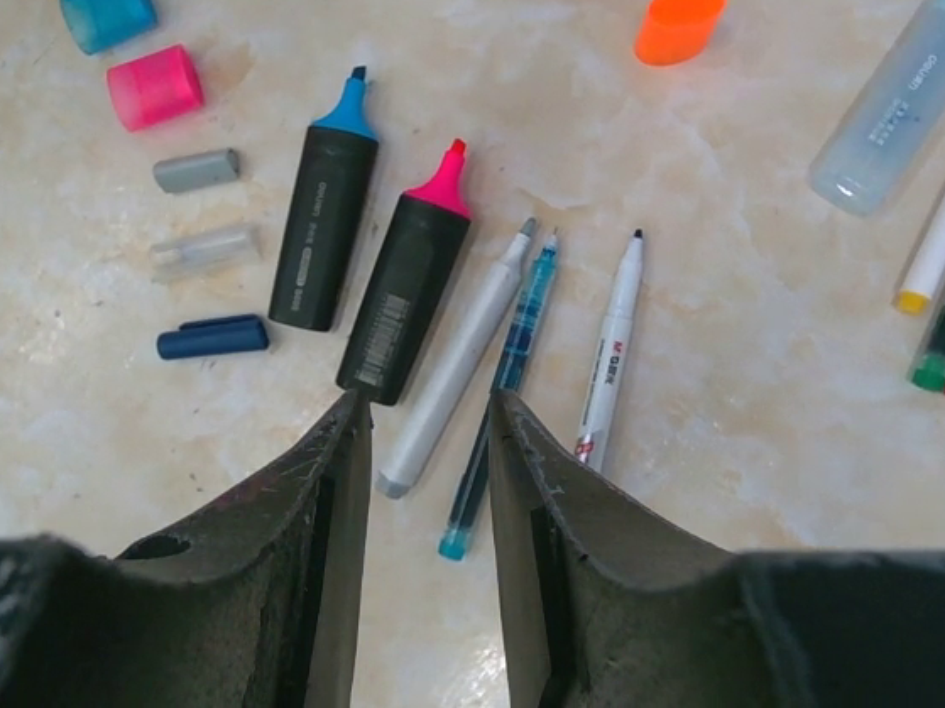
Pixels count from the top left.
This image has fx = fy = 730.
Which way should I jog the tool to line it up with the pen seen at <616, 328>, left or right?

Right

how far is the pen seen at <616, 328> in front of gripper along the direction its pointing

Roughly 8.0 cm

